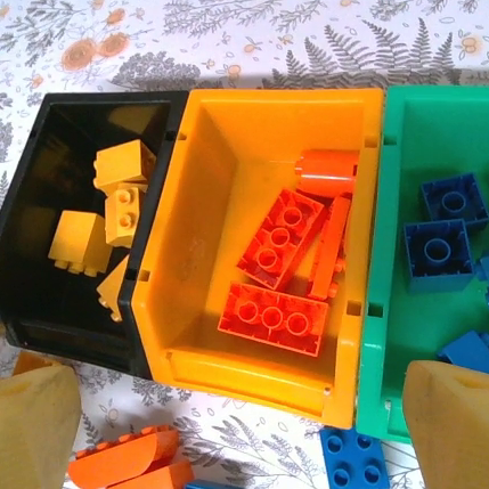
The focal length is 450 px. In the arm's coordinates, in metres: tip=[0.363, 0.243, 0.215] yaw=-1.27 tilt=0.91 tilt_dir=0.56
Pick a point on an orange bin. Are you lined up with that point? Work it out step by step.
Orange bin: pixel (211, 160)
Where the gripper would land if it went straight down: (333, 402)
Gap right in the picture ≈ -0.065 m
Gap up in the picture ≈ 0.152 m
Picture right, in the arm's axes = (cos(yaw), sin(yaw)) = (cos(-1.27), sin(-1.27)) = (0.296, -0.955)
Picture up, in the arm's axes = (-sin(yaw), cos(yaw)) = (0.955, 0.296)
Move = gap right · picture right + gap up · picture up = -0.065 · (0.296, -0.955) + 0.152 · (0.955, 0.296) = (0.126, 0.107) m
New position = tip + move = (0.363, 0.243) + (0.126, 0.107) = (0.489, 0.350) m
Distance to move = √(0.126² + 0.107²) = 0.165 m
Lined up (within 0.02 m)? 0.165 ≥ 0.02, so no
